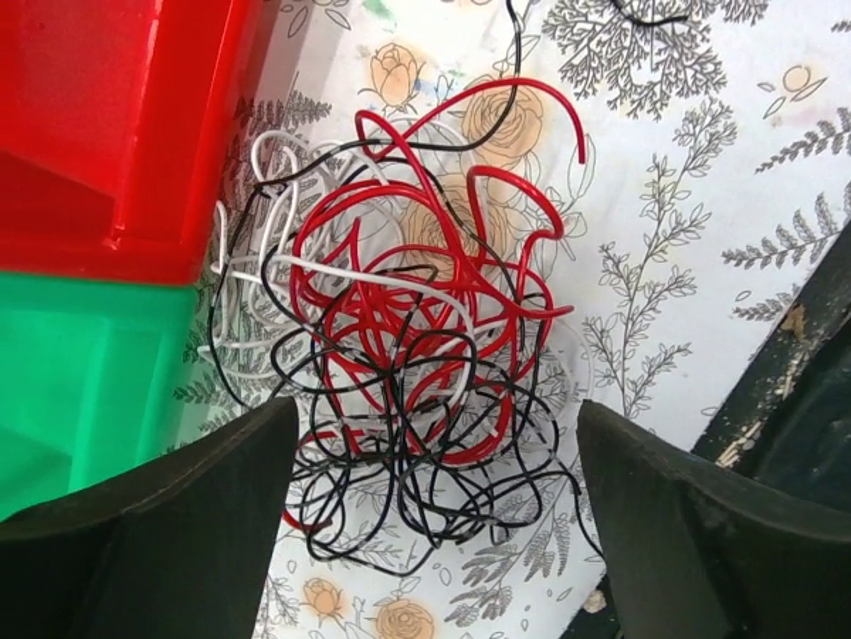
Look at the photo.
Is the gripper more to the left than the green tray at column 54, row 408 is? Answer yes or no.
No
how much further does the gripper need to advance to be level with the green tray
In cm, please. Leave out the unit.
5.2
